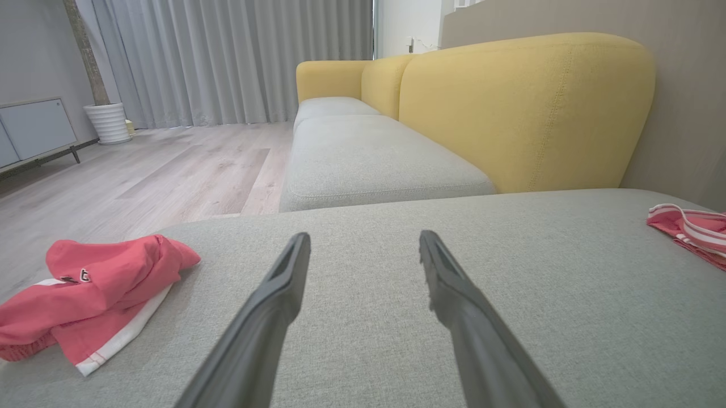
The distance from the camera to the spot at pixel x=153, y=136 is 2.924 meters.
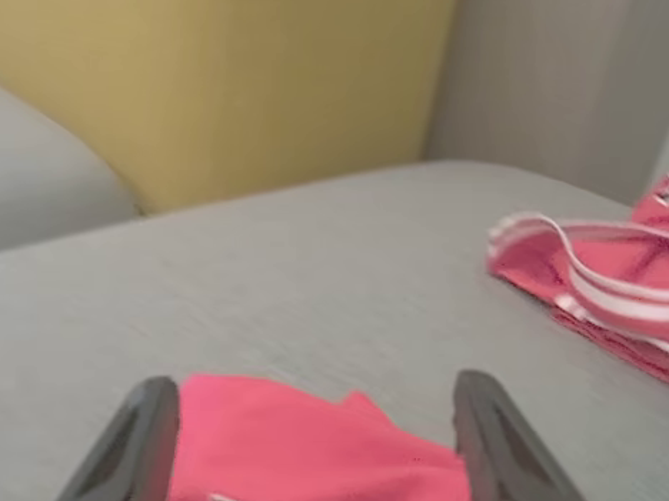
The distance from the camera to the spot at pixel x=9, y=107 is 0.671 meters.
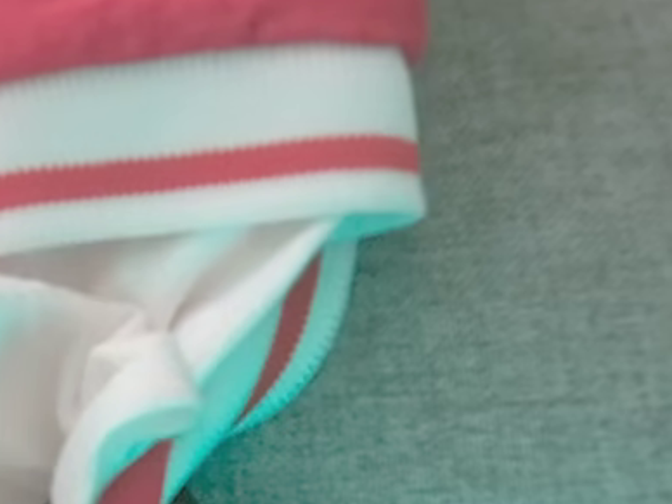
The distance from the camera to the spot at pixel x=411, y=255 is 0.107 meters.
